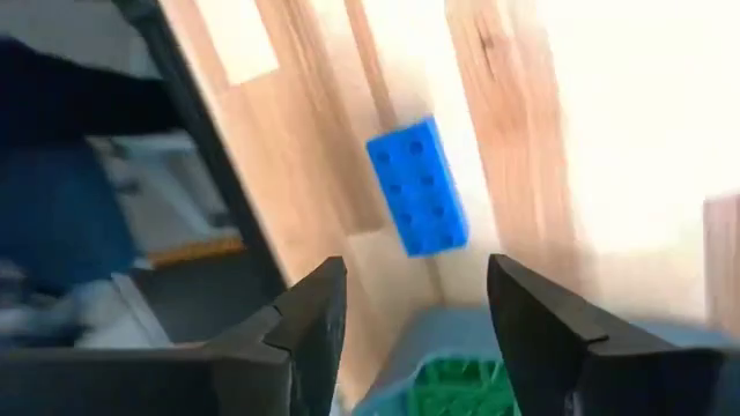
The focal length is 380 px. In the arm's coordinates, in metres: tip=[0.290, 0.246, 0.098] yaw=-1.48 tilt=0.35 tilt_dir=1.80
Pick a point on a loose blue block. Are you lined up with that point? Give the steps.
Loose blue block: pixel (419, 199)
Spot straight below the gripper: (456, 184)
Offset right in the image ≈ -0.017 m
Offset up in the image ≈ -0.009 m
Image right, in the arm's axes = (cos(yaw), sin(yaw)) = (cos(-1.48), sin(-1.48)) = (0.091, -0.996)
Image up, in the arm's axes = (-sin(yaw), cos(yaw)) = (0.996, 0.091)
Move = offset right × image right + offset up × image up = -0.017 × (0.091, -0.996) + (-0.009) × (0.996, 0.091) = (-0.011, 0.016) m
New position = tip + move = (0.290, 0.246) + (-0.011, 0.016) = (0.279, 0.262) m
Length of the move = √((-0.011)² + 0.016²) = 0.019 m
Lined up (within 0.02 m)? 0.019 < 0.02, so yes
